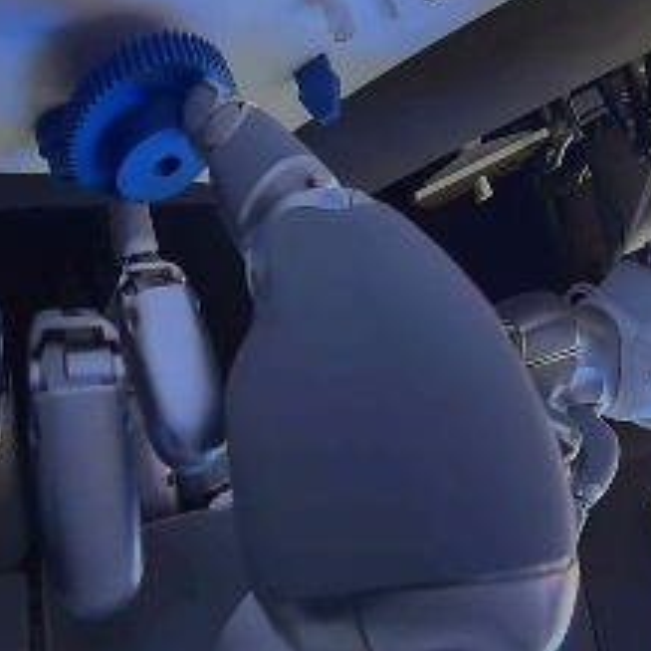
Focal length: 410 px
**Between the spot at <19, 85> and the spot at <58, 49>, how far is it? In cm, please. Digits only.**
1.9

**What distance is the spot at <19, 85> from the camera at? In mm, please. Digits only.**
95

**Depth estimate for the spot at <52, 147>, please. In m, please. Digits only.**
0.116

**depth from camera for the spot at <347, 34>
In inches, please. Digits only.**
5.3

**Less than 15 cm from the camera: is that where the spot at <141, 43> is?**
yes

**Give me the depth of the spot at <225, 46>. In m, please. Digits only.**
0.136

